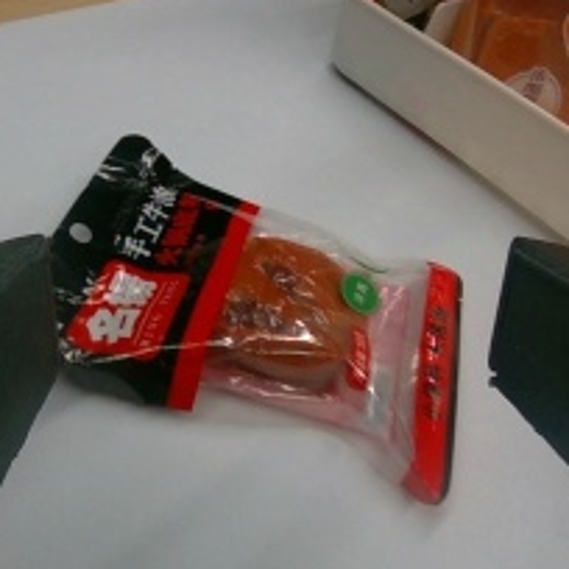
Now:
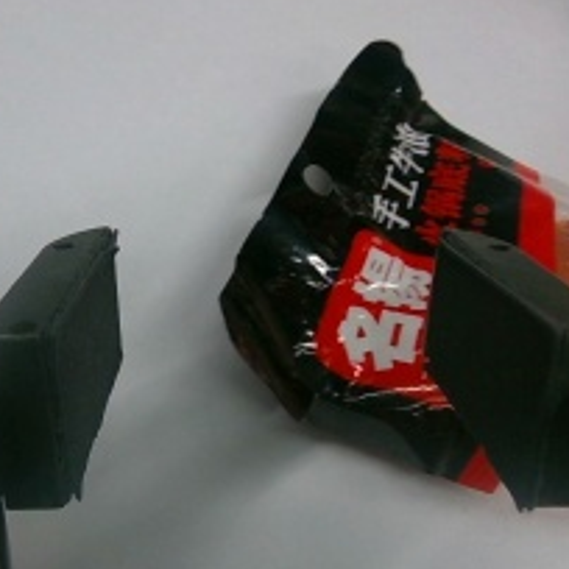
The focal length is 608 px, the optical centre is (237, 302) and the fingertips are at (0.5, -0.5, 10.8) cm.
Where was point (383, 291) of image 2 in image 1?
[123, 297]
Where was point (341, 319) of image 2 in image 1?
[90, 316]
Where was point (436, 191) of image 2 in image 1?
[174, 229]
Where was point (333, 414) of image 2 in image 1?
[84, 374]
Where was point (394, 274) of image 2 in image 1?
[132, 286]
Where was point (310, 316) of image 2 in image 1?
[67, 317]
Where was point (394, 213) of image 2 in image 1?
[141, 247]
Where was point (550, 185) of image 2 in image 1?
[266, 214]
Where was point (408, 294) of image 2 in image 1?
[138, 297]
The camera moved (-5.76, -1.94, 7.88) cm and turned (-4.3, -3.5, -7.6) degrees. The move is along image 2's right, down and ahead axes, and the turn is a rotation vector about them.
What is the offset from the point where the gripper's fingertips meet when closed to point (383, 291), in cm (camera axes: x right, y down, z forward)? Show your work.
In image 1: (123, 297)
Lens distortion: small
Corrected for the turn = (123, 297) rotated by (4.3, 3.5, 7.6) degrees = (165, 239)
Parallax in x = 165 - 383 = -218 px
Pixels from centre = 165 - 237 = -72 px
Depth = (focal length × move right - pixels from centre × move ahead) / parallax = (608 × (-5.76) - (-72) × 7.88) / (-218) = (-3502.08 - (-567.36)) / (-218) = -2934.72 / (-218) = 13.5 cm
Right of the camera = (x - centre x) × depth / focal length = (383 - 237) × 13.5 / 608 = 3.2 cm
Down from the camera = (y - centre y) × depth / focal length = (291 - 302) × 13.5 / 608 = -0.2 cm
Offset = (right, down, depth) - fingertips = (3.2, -0.2, 13.5) - (0.5, -0.5, 10.8) = (2.7, 0.3, 2.7) cm
Would the fingertips close on that exact spot? no
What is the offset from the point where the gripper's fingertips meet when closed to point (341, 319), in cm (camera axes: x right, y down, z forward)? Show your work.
In image 1: (90, 316)
Lens distortion: small
Corrected for the turn = (90, 316) rotated by (4.3, 3.5, 7.6) degrees = (131, 254)
Parallax in x = 131 - 341 = -210 px
Pixels from centre = 131 - 237 = -106 px
Depth = (focal length × move right - pixels from centre × move ahead) / parallax = (608 × (-5.76) - (-106) × 7.88) / (-210) = (-3502.08 - (-835.28)) / (-210) = -2666.8 / (-210) = 12.7 cm
Right of the camera = (x - centre x) × depth / focal length = (341 - 237) × 12.7 / 608 = 2.2 cm
Down from the camera = (y - centre y) × depth / focal length = (319 - 302) × 12.7 / 608 = 0.4 cm
Offset = (right, down, depth) - fingertips = (2.2, 0.4, 12.7) - (0.5, -0.5, 10.8) = (1.7, 0.9, 1.9) cm
Would the fingertips close on that exact spot? no
